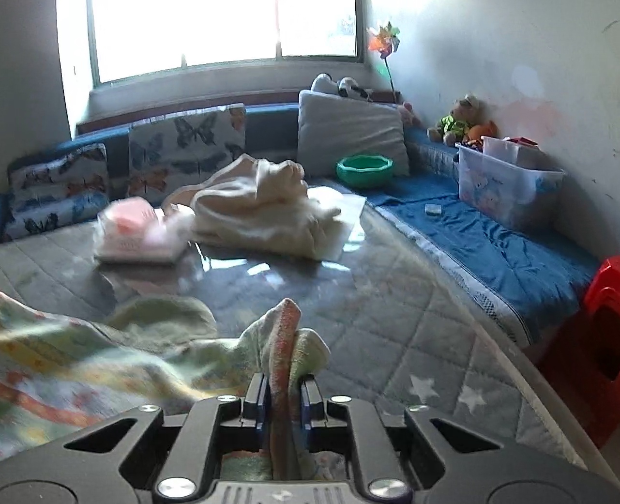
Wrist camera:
Input: please estimate depth for the cream garment at (263, 212)
a) 0.3 m b) 0.5 m
Output: b)
Input: What's the length of the vector from the cream garment at (263, 212) to the plastic bin at (505, 188)?
a) 4.3 m b) 2.8 m c) 1.1 m d) 1.8 m
Output: c)
Input: Looking at this photo, what's the depth of the green bowl at (365, 168)?
a) 2.7 m b) 4.2 m c) 1.7 m
Output: c)
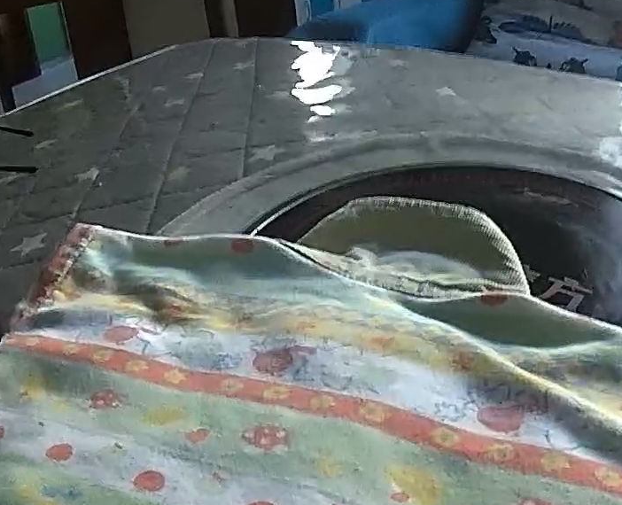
Input: please estimate depth for the quilted grey table at (201, 120)
Output: 0.5 m.
Input: What's the length of the vector from pixel (582, 122) to the quilted grey table at (201, 120)?
a) 1.3 m b) 0.6 m c) 0.3 m d) 2.9 m
Output: c)
Input: Looking at this photo, what's the depth of pixel (582, 122)?
a) 0.2 m b) 0.4 m
Output: b)
